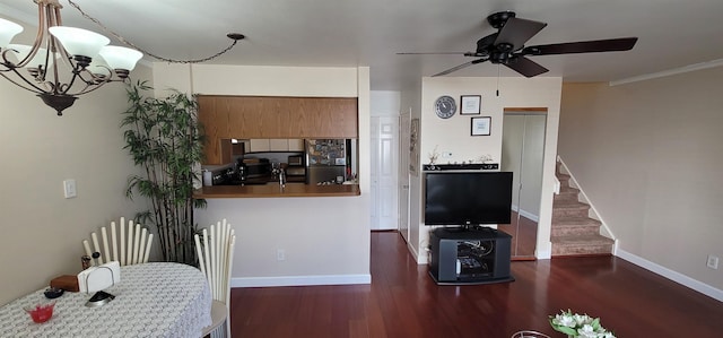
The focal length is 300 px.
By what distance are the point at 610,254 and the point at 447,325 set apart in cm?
298

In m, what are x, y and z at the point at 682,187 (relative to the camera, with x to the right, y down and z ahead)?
(3.44, 0.19, 3.23)

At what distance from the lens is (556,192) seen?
411 cm

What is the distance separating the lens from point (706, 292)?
302 cm

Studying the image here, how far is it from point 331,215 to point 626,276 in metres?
3.43

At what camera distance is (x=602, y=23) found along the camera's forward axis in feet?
6.09

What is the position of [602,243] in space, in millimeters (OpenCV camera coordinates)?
(3227, 997, 4035)

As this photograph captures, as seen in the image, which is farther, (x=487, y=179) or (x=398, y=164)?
(x=398, y=164)

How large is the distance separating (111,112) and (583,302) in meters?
4.50

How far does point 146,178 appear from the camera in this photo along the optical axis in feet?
9.30

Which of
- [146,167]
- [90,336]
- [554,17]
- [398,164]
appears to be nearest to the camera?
[90,336]

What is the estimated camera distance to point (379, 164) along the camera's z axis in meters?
4.91

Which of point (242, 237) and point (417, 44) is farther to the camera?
point (242, 237)

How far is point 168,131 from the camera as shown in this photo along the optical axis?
2584 mm

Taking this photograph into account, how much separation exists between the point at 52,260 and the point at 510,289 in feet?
12.3

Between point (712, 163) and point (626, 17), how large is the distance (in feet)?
7.91

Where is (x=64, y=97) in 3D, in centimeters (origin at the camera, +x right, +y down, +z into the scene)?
(-123, -30, 125)

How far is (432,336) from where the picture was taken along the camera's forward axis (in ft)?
7.89

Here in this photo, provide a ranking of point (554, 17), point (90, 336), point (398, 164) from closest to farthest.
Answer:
point (90, 336)
point (554, 17)
point (398, 164)

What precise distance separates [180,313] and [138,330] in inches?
6.7

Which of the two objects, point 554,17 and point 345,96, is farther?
point 345,96

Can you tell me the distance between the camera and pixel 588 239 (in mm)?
4113

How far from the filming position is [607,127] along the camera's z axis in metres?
4.02
